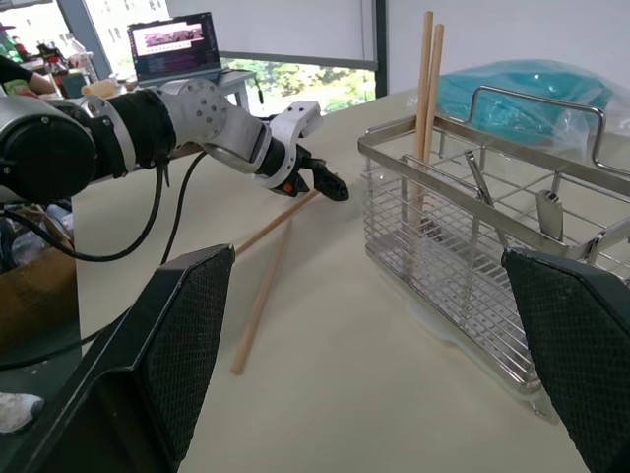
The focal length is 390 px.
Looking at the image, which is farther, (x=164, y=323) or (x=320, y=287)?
(x=320, y=287)

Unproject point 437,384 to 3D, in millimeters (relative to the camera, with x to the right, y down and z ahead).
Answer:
(93, 109, 281)

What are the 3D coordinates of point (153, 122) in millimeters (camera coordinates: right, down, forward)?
(-132, -95, 326)

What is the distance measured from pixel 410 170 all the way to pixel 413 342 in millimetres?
140

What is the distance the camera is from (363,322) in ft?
1.12

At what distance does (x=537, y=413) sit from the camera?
25.4 cm

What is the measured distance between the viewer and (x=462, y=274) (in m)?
0.28

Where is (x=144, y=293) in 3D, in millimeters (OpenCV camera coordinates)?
(-30, 11, 70)

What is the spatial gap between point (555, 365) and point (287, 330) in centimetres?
28.2

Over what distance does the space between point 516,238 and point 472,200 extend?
3.5 cm

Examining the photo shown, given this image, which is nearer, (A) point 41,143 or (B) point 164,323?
(B) point 164,323

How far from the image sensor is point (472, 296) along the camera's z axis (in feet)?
0.93

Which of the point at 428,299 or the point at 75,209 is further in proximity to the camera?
the point at 75,209

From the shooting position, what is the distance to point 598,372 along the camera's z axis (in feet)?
0.22

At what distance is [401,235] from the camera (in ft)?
1.22

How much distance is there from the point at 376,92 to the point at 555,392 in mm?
1275

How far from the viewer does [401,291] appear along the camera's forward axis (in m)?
0.37

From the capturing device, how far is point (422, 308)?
0.35 metres

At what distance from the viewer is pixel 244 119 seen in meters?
0.40

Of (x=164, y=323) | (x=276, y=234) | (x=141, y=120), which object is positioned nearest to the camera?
(x=164, y=323)

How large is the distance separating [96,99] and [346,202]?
309 millimetres

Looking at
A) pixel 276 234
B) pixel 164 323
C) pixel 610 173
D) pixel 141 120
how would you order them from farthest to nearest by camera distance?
1. pixel 276 234
2. pixel 141 120
3. pixel 610 173
4. pixel 164 323

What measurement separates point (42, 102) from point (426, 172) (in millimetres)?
266
